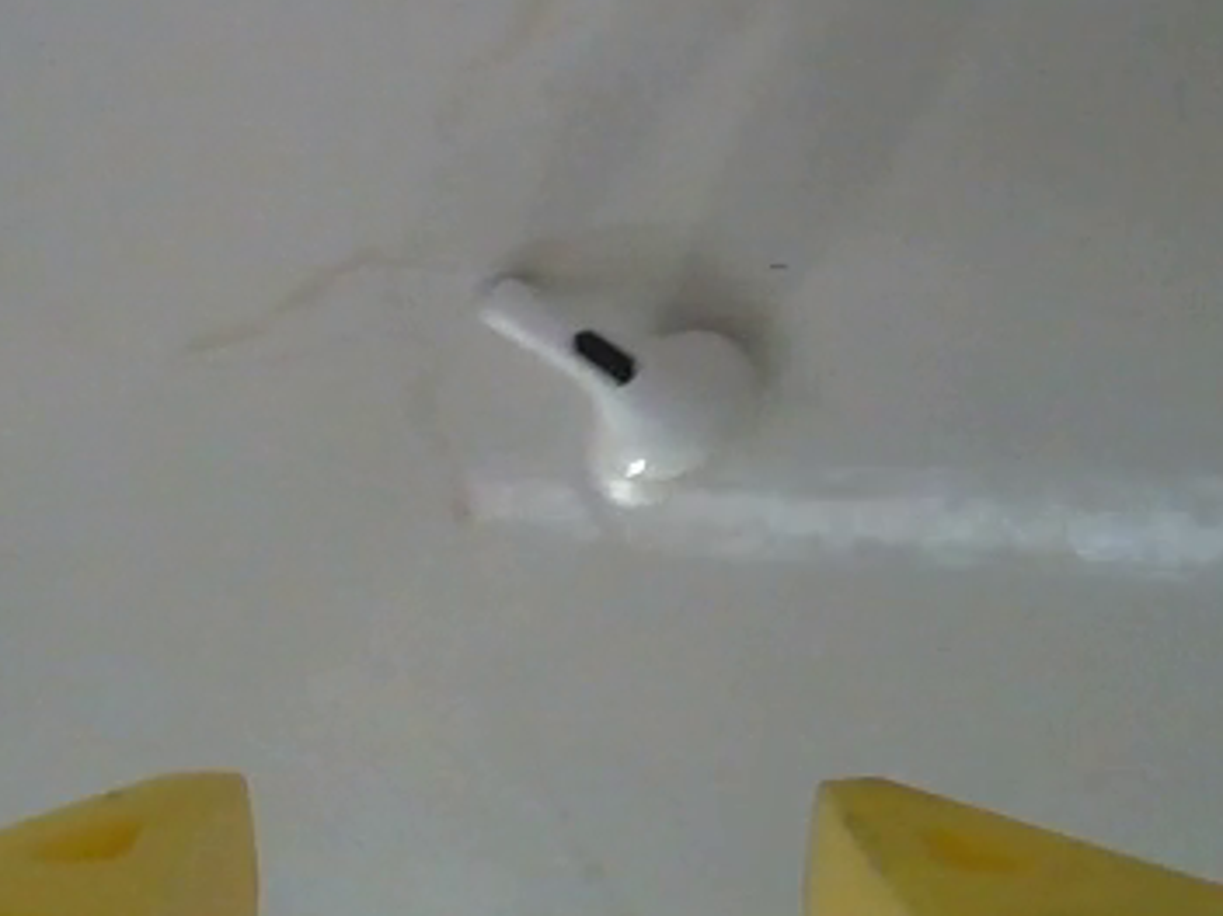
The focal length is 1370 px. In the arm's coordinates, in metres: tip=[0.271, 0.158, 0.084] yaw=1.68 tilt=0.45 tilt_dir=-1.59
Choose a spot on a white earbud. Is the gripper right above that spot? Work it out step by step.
White earbud: pixel (670, 398)
Where the gripper would land: (800, 427)
Offset right in the picture ≈ -0.015 m
Offset up in the picture ≈ 0.001 m
Picture right, in the arm's axes = (cos(yaw), sin(yaw)) = (cos(1.68), sin(1.68)) = (-0.109, 0.994)
Picture up, in the arm's axes = (-sin(yaw), cos(yaw)) = (-0.994, -0.109)
Move = offset right × picture right + offset up × picture up = -0.015 × (-0.109, 0.994) + 0.001 × (-0.994, -0.109) = (0.001, -0.015) m
New position = tip + move = (0.271, 0.158) + (0.001, -0.015) = (0.272, 0.143) m
Length of the move = √(0.001² + (-0.015)²) = 0.015 m
Lined up (within 0.02 m)? 0.015 < 0.02, so yes
